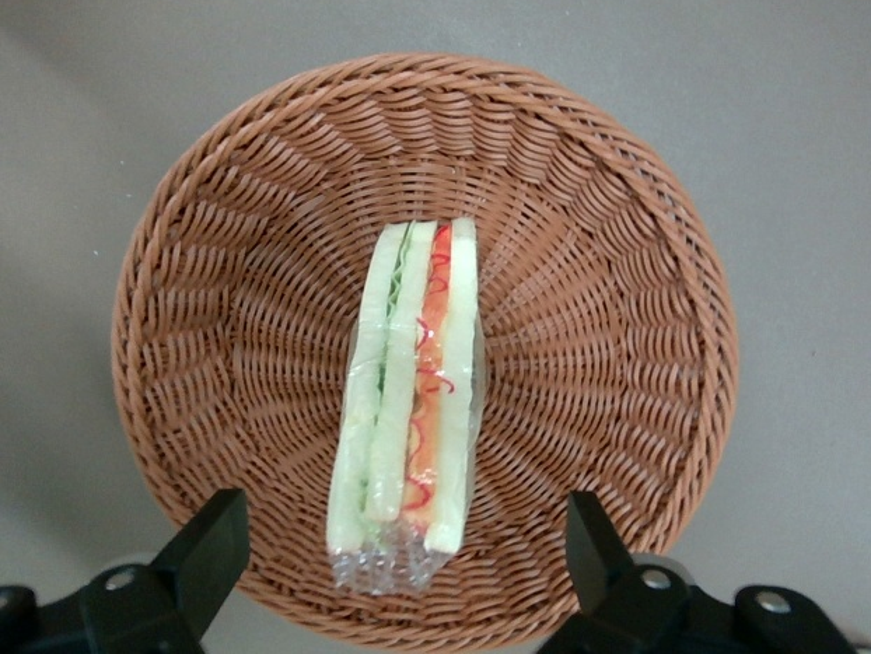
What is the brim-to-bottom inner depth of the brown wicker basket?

4.5 cm.

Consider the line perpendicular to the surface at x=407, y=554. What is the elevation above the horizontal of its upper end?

78 degrees.

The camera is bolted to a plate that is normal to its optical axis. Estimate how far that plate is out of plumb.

77 degrees.

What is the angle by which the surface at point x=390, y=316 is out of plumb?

44 degrees.

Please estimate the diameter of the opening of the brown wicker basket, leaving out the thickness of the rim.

27.3 cm.

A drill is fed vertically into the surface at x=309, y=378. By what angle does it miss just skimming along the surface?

88 degrees.

